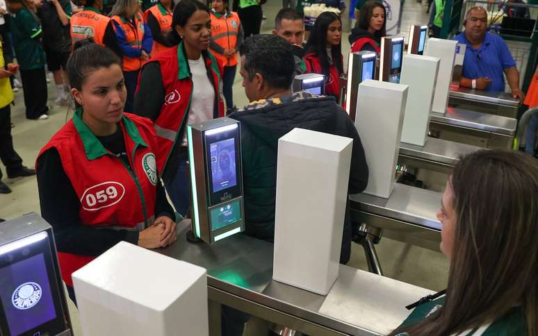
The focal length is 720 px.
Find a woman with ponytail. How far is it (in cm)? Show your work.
Position in the image: (101, 169)
Edge pixels: (74, 300), (94, 44)
Apparent size = sqrt((94 - 74)^2 + (300 - 44)^2) = 257 px
Actual size: about 87.6 cm
Depth = focal length * actual size / apparent size = 720 * 87.6 / 257 = 245.4 cm
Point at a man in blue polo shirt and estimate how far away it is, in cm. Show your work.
Position in the image: (486, 57)
Edge pixels: (467, 12), (514, 97)
Apparent size = sqrt((514 - 467)^2 + (97 - 12)^2) = 97 px
Actual size: about 67.0 cm
Depth = focal length * actual size / apparent size = 720 * 67.0 / 97 = 497.3 cm
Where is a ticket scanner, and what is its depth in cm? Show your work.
Position in the image: (216, 178)
Edge pixels: (215, 119), (216, 241)
Apparent size = sqrt((216 - 215)^2 + (241 - 119)^2) = 122 px
Actual size: about 39.7 cm
Depth = focal length * actual size / apparent size = 720 * 39.7 / 122 = 234.3 cm
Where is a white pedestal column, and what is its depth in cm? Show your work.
Position in the image: (310, 207)
Edge pixels: (304, 288), (314, 131)
Apparent size = sqrt((314 - 304)^2 + (288 - 131)^2) = 157 px
Actual size: about 48.5 cm
Depth = focal length * actual size / apparent size = 720 * 48.5 / 157 = 222.4 cm
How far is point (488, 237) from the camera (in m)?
1.74
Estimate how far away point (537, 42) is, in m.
5.47
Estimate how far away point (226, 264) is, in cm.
248.9
